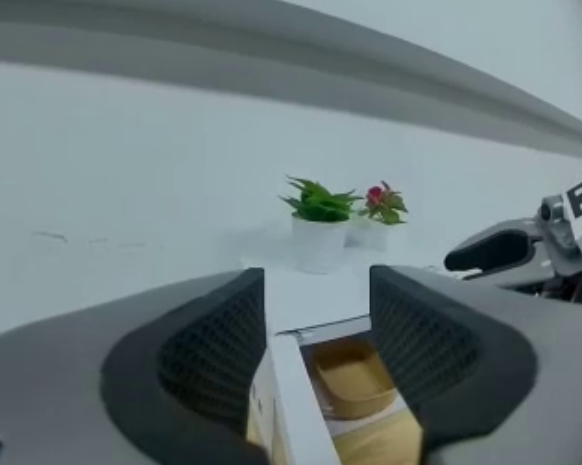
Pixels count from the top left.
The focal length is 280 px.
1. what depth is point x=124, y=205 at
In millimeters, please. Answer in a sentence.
Point x=124, y=205 has a depth from the camera of 542 millimeters.
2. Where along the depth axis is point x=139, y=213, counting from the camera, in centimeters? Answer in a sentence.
Point x=139, y=213 has a depth from the camera of 55.6 centimeters.
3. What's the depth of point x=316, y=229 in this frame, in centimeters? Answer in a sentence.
Point x=316, y=229 sits 48.3 centimeters from the camera.
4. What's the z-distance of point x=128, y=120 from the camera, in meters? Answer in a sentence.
The range from the camera to point x=128, y=120 is 0.497 meters.
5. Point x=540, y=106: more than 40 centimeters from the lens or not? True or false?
True
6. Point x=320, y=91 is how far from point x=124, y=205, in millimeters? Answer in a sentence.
Going straight from point x=124, y=205 to point x=320, y=91 covers 506 millimeters.
